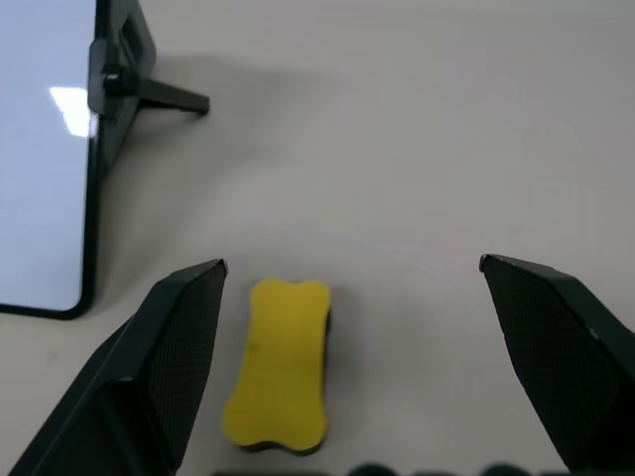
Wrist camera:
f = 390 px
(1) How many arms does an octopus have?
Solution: An octopus has eight arms.
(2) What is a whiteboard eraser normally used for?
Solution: It is used to wipe dry marker ink off a whiteboard.
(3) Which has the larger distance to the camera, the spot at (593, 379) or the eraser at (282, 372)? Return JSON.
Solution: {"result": "eraser at (282, 372)"}
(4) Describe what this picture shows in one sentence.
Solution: Two dark gripper fingers are above a pale surface holding a yellow object with a pinched-in middle, with part of a black-framed white panel at the upper left.
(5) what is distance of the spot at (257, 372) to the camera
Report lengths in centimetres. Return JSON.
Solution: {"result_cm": 14.9}
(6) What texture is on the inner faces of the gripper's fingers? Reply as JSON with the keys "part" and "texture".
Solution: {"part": "inner faces of the gripper fingers", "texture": "finely ridged"}
